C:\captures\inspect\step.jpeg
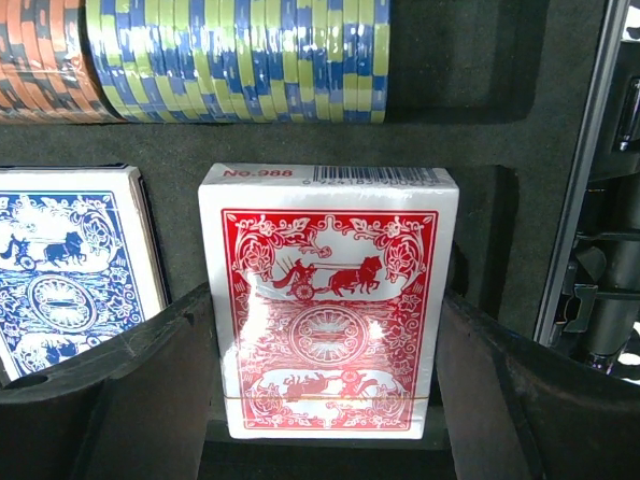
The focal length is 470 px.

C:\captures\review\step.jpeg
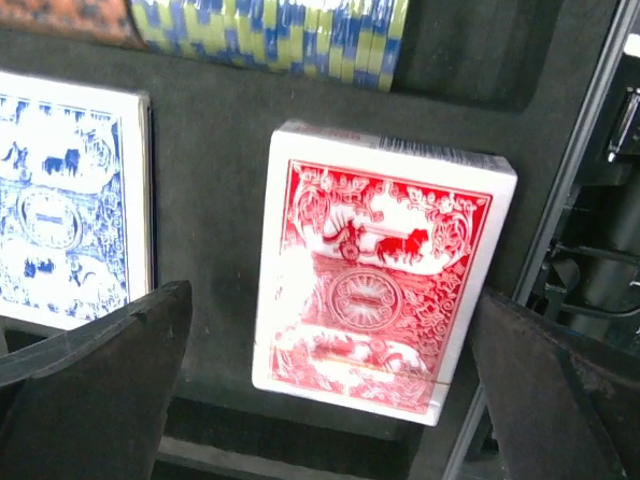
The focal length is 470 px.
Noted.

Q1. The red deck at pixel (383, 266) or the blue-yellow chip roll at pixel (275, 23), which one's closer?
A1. The blue-yellow chip roll.

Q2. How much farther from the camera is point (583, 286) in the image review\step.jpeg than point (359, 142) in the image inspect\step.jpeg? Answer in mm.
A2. 50 mm.

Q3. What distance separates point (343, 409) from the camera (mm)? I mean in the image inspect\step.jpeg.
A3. Approx. 146 mm.

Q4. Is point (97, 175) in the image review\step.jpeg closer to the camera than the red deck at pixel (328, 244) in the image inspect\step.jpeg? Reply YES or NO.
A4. NO.

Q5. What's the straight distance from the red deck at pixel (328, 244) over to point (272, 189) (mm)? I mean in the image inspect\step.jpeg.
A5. Approx. 20 mm.

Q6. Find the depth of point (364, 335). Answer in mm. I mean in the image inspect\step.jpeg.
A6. Approx. 133 mm.

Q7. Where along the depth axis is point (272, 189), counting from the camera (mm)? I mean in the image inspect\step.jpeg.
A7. Approx. 114 mm.

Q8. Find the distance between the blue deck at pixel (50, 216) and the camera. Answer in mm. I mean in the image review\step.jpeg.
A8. Approx. 155 mm.

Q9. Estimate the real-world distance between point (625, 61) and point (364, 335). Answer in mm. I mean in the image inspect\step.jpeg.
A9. Approx. 98 mm.

